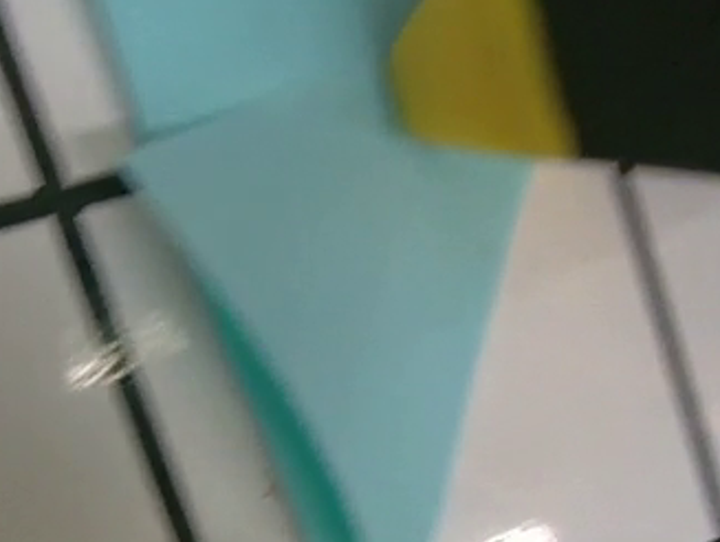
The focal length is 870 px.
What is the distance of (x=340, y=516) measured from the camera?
13.6cm

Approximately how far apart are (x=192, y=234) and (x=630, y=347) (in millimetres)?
86

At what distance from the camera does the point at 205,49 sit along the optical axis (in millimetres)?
136

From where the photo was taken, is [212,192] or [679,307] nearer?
[212,192]

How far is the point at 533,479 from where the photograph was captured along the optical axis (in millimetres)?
152

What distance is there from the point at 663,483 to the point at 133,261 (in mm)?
108

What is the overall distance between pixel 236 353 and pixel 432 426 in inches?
1.41

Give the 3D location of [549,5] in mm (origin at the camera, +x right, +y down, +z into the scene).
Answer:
(24, -34, 111)

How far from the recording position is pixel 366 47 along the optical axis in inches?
5.80

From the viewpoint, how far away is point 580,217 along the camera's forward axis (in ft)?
0.533

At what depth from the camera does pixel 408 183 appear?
148 mm

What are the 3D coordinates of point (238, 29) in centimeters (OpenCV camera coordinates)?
(-1.8, -3.7, 13.8)

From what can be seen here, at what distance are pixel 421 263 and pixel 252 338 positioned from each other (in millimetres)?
32

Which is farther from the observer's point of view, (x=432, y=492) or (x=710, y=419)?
(x=710, y=419)

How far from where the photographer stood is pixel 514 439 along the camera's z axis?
151 mm

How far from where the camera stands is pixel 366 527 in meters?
0.138

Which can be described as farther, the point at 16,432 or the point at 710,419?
the point at 710,419

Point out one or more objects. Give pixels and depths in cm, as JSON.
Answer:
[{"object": "turquoise paper", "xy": [360, 283], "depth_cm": 14.2}]
